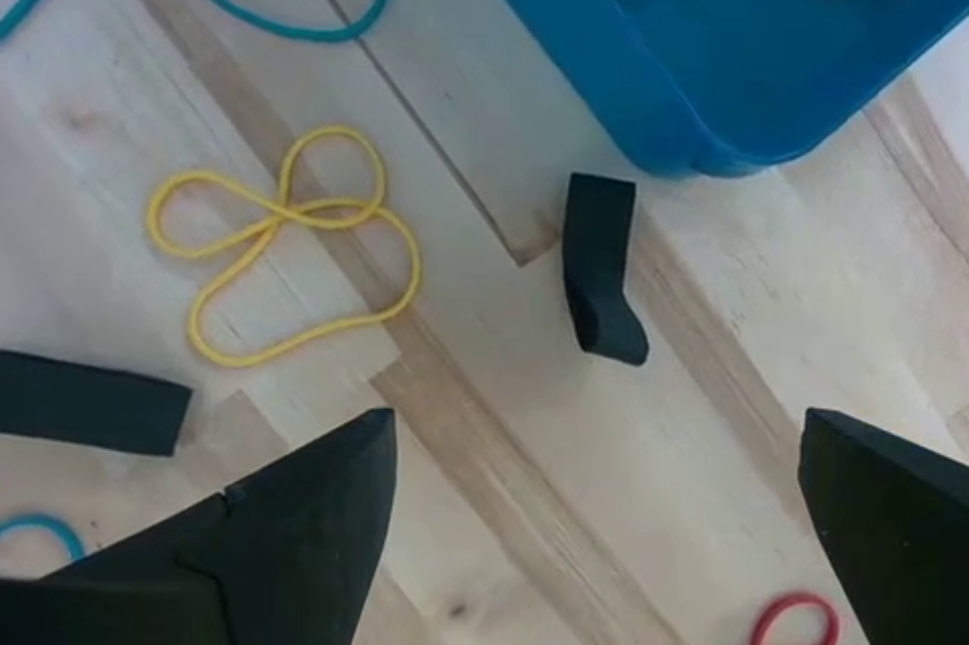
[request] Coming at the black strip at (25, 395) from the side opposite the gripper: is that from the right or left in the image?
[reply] left
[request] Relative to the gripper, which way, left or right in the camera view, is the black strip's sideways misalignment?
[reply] left
